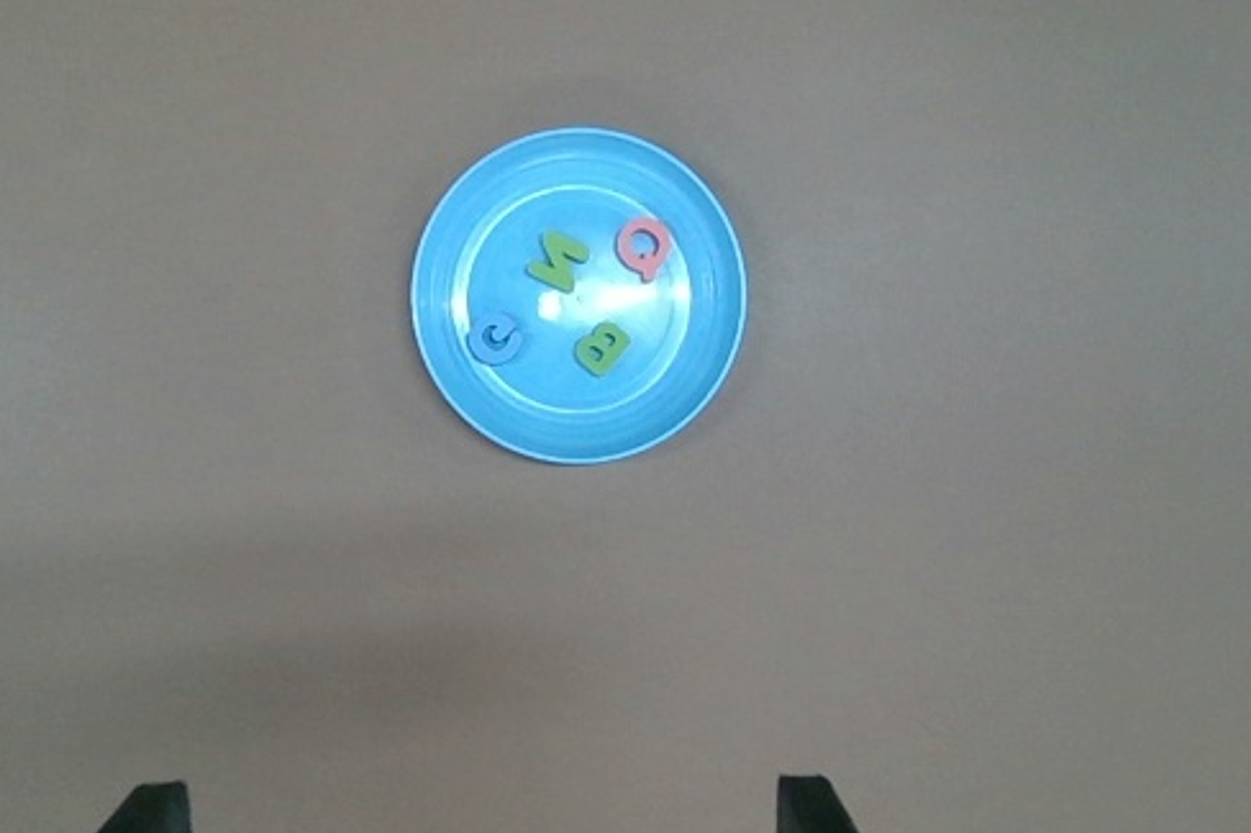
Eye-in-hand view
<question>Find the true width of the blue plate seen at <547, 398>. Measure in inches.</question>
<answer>approximately 7.8 inches</answer>
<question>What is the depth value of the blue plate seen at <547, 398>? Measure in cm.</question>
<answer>approximately 60.8 centimeters</answer>
